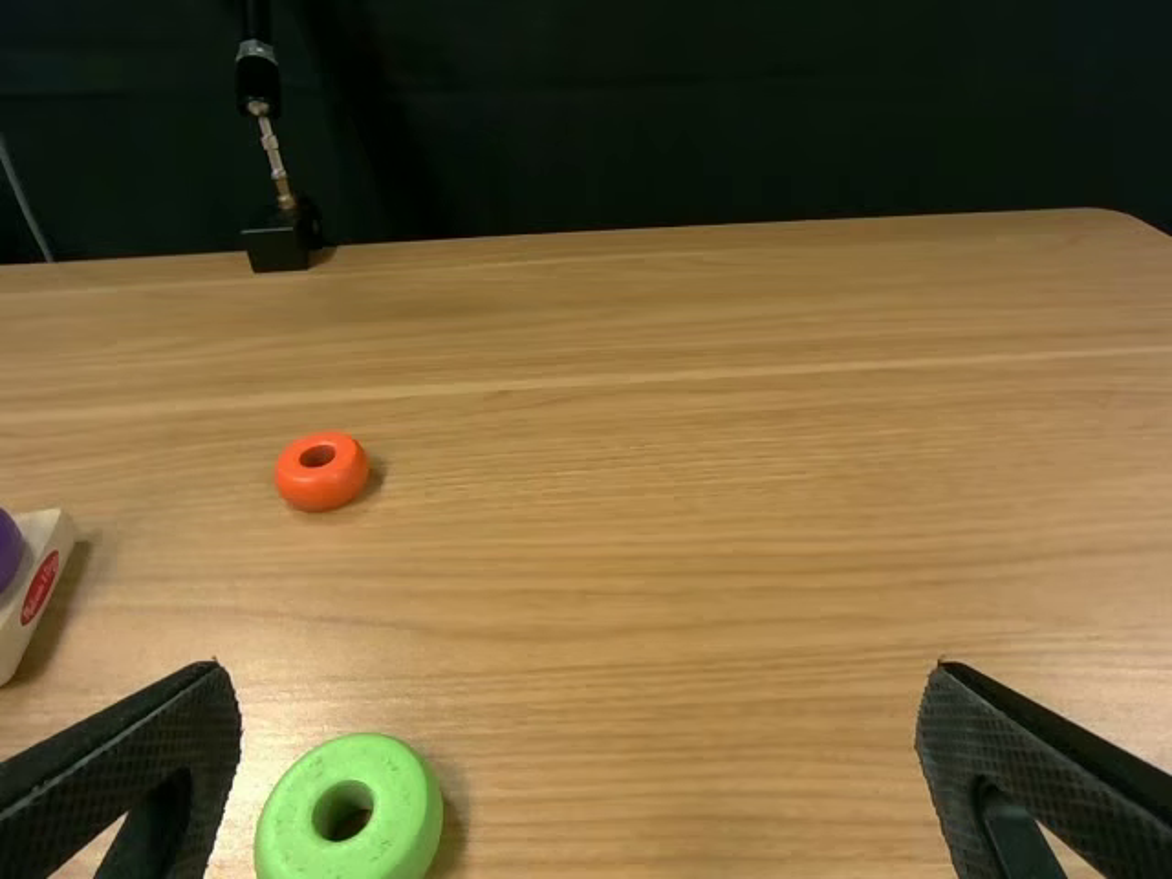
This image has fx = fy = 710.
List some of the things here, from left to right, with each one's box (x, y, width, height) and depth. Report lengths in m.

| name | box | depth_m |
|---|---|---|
| white toy base | [0, 509, 75, 176] | 0.304 |
| green ring | [255, 734, 188, 145] | 0.212 |
| orange ring | [275, 430, 95, 81] | 0.329 |

